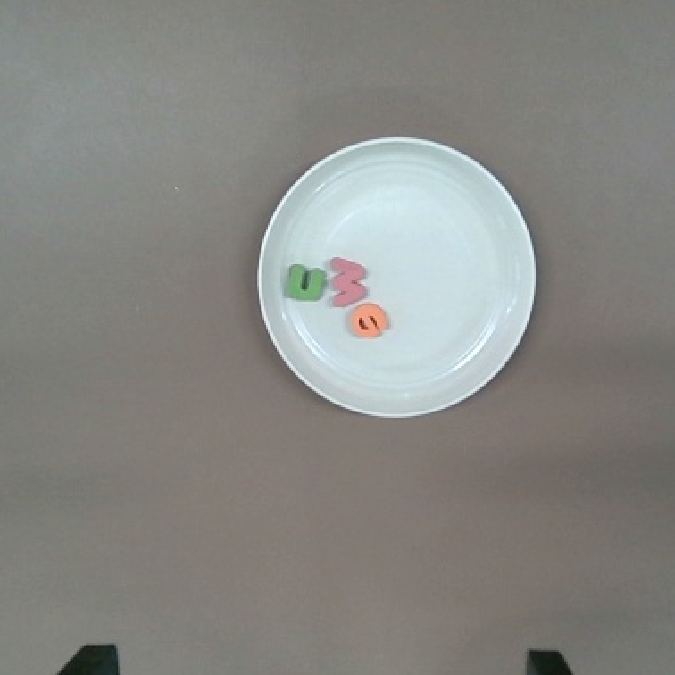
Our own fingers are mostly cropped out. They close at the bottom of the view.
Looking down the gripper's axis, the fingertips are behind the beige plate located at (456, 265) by 14.2 in.
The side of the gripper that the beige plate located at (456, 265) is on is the right.
